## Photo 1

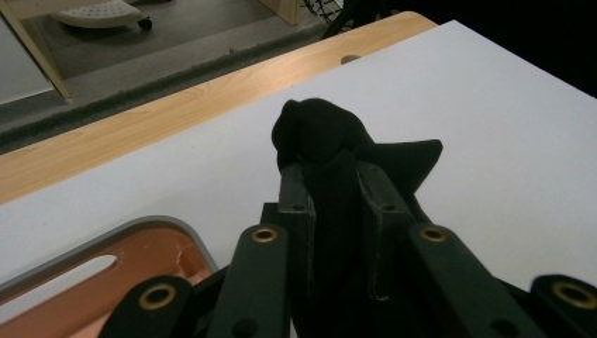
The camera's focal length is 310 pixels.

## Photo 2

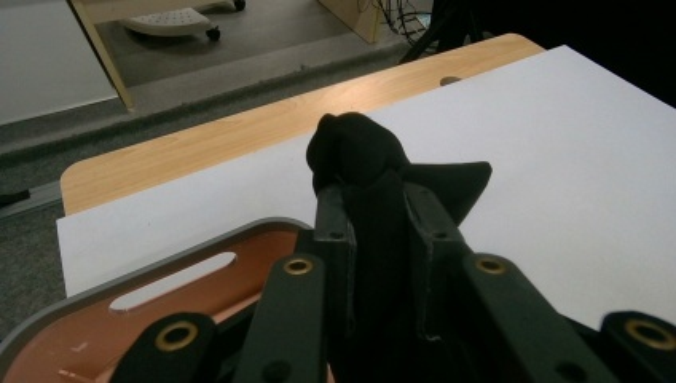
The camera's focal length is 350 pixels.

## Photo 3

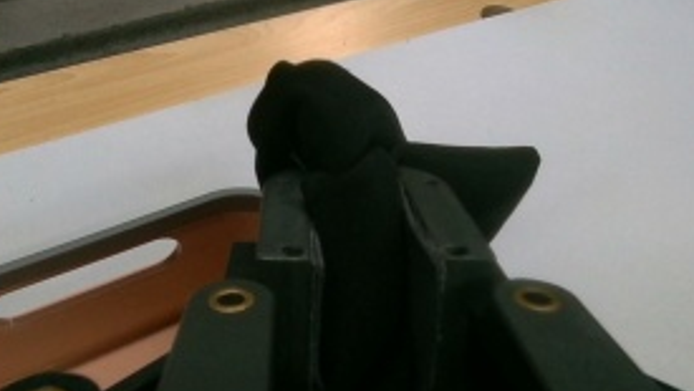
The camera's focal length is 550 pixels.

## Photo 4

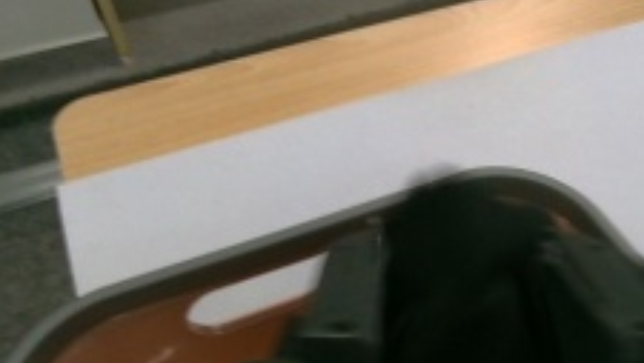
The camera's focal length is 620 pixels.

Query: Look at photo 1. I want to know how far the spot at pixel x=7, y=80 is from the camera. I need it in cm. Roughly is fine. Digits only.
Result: 108
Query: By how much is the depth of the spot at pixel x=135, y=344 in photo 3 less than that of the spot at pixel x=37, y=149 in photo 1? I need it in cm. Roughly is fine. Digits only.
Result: 9
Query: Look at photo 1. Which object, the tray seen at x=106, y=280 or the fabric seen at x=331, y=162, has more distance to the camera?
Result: tray
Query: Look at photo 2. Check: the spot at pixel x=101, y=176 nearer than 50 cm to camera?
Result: Yep
